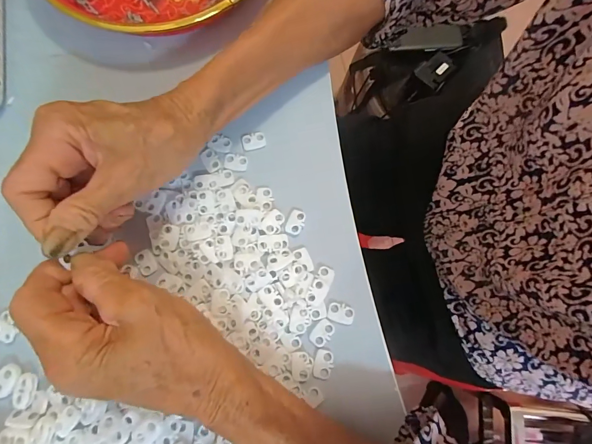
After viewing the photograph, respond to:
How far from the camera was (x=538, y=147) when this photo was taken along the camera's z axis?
0.869 feet

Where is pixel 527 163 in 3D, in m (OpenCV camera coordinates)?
(0.186, -0.047, 0.285)

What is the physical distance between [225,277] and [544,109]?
0.250 metres

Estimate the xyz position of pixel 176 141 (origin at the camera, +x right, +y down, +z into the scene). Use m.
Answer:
(-0.071, -0.048, 0.212)

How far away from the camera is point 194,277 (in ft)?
0.830

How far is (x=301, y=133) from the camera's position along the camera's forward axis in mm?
281

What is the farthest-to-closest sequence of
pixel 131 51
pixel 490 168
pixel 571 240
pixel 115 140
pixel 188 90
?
pixel 490 168 > pixel 131 51 > pixel 571 240 > pixel 188 90 > pixel 115 140

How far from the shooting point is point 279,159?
274mm

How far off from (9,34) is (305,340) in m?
0.342

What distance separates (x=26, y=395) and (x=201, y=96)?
22.8cm

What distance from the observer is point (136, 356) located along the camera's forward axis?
16.8 centimetres

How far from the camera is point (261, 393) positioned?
18.9 cm

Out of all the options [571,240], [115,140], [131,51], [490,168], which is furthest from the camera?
[490,168]

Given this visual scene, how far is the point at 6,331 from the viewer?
249mm

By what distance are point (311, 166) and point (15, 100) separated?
0.246m

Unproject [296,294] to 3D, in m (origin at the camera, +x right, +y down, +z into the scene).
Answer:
(0.000, 0.050, 0.246)

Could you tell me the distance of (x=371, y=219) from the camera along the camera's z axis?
519mm

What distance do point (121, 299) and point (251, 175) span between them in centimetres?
13.1

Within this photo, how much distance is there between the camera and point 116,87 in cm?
29.5

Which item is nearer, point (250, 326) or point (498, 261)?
point (250, 326)

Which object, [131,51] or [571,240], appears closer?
[571,240]

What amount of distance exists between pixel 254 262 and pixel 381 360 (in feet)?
0.358

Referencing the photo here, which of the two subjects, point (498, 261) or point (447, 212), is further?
point (447, 212)
